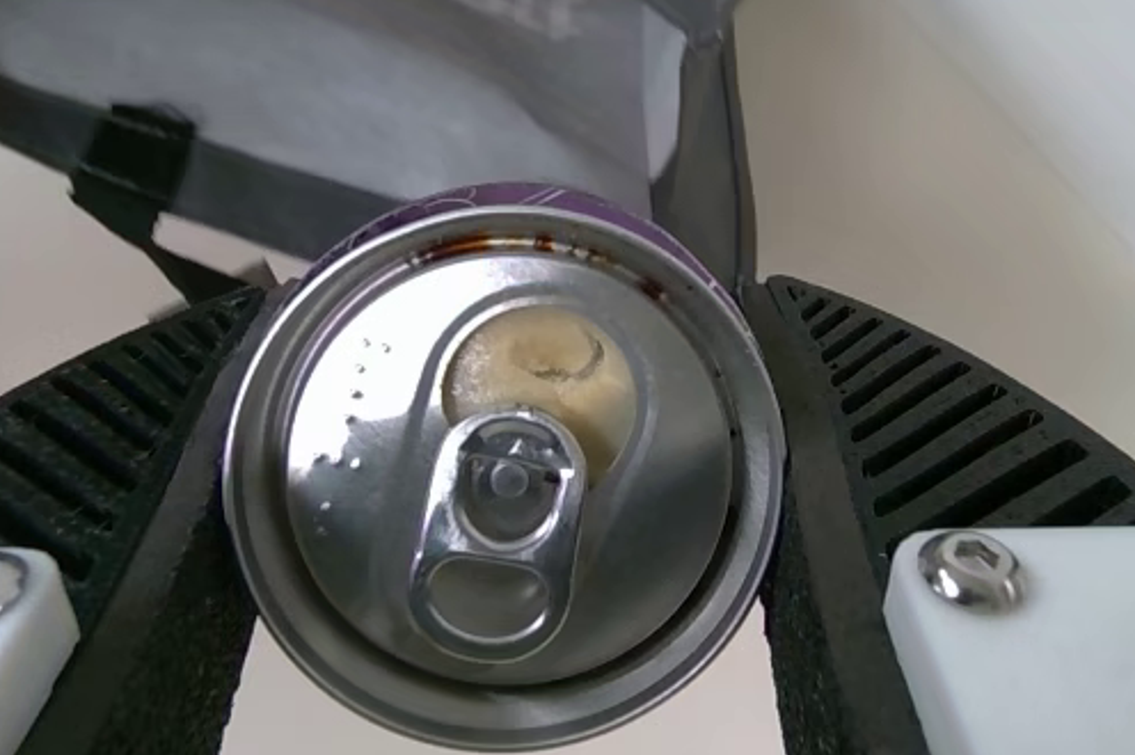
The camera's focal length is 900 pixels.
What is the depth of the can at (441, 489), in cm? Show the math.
True span ≈ 5.5 cm
Edge pixels: (239, 557), (768, 380)
Span in pixels = √((768 − 239)² + (557 − 380)²) = 558 px
Depth = focal length × true span ÷ span in pixels = 900 × 5.5 ÷ 558 = 8.9 cm
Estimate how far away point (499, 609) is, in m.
0.085
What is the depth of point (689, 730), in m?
0.364
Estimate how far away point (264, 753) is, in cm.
35.4
